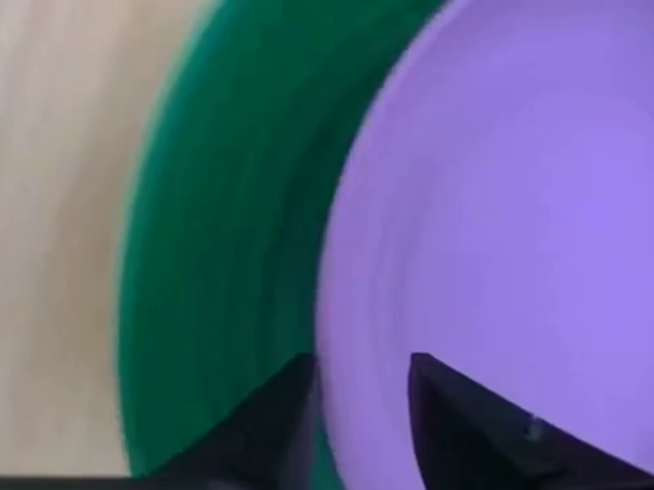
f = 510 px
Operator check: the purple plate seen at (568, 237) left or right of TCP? Right.
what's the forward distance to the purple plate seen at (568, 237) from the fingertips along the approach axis 55 mm.
